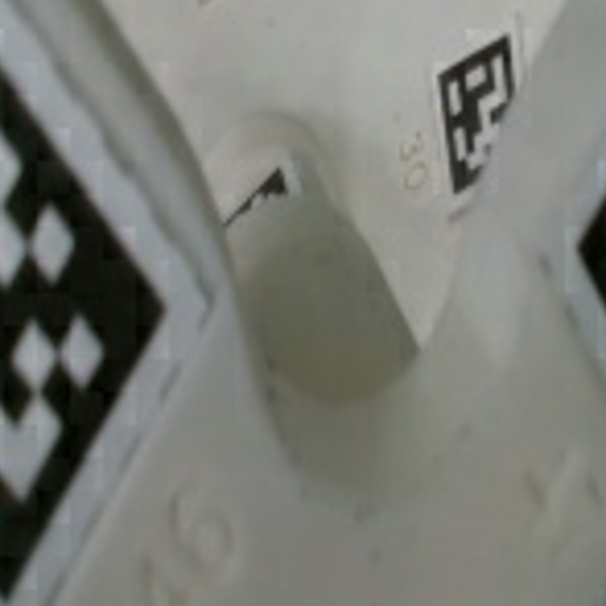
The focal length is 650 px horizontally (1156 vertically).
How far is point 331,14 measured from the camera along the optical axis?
6.58 inches

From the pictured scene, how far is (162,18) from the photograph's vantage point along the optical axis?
16.1 centimetres

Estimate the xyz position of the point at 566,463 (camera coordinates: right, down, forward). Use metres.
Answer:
(0.025, 0.009, 0.062)

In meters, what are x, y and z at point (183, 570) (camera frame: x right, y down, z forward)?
(-0.010, 0.013, 0.057)

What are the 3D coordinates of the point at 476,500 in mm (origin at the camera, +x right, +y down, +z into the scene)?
(16, 10, 61)

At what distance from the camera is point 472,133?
0.179 metres

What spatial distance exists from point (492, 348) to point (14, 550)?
4.2 centimetres

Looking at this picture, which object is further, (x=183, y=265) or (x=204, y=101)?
(x=204, y=101)

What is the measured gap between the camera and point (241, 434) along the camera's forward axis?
0.182 feet

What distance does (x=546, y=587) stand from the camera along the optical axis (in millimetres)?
65

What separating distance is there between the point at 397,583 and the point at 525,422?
0.048ft

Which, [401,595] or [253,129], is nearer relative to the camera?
[401,595]

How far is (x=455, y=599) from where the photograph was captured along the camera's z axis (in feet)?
0.208

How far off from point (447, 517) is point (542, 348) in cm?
1.2

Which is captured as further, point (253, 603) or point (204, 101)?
point (204, 101)

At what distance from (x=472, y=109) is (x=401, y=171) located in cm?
2.2

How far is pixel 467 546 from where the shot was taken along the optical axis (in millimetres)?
62

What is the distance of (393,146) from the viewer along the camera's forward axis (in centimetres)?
17.6

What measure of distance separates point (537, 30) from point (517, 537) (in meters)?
0.133

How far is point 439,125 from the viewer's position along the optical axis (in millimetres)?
177
